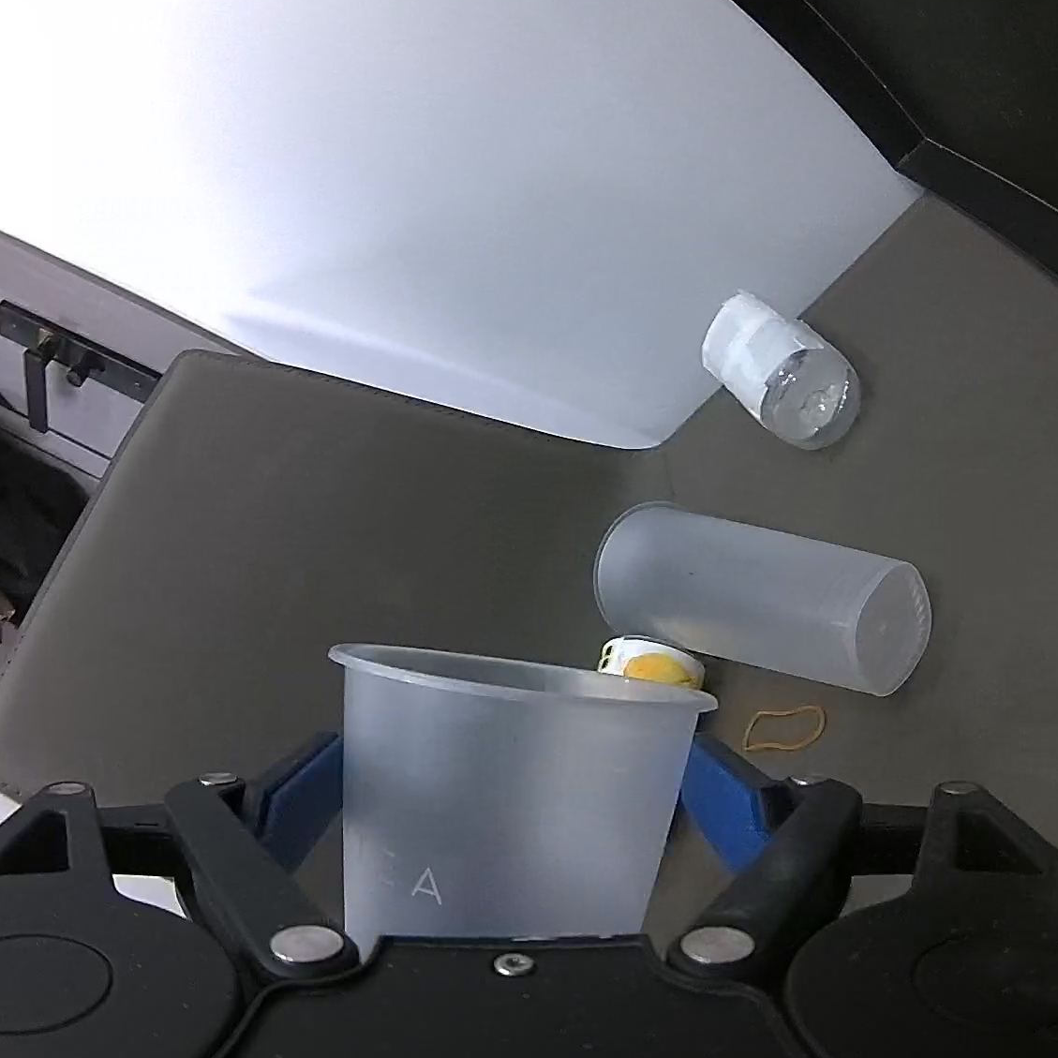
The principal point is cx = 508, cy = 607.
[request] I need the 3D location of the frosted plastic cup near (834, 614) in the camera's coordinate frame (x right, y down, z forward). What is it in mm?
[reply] (142, 8, 281)
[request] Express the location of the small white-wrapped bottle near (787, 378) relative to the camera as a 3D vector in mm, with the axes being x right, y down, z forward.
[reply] (150, -118, 341)
